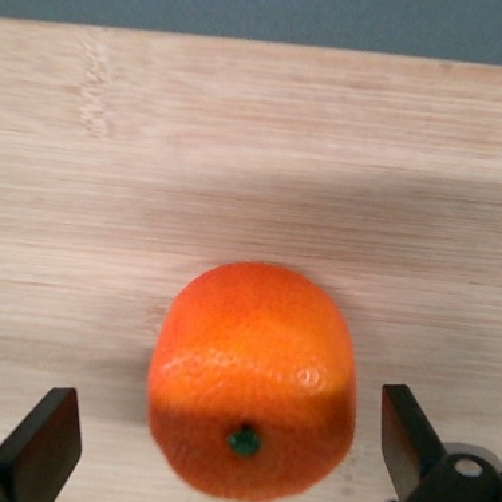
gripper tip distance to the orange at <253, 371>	0.033 metres
